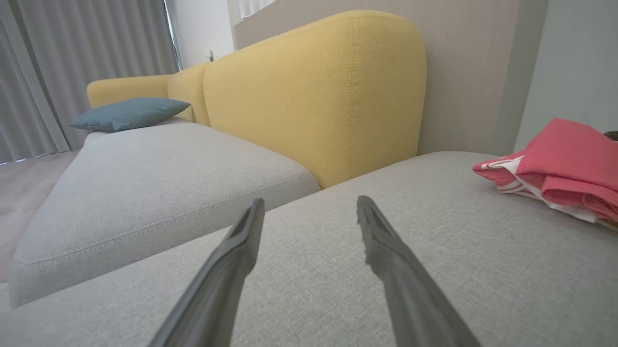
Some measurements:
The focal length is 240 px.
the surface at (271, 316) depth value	16 cm
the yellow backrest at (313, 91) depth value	56 cm
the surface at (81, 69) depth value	246 cm
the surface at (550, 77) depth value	61 cm
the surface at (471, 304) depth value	16 cm
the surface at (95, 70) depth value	253 cm
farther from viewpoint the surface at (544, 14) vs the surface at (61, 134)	the surface at (61, 134)
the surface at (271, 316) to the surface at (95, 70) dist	363 cm
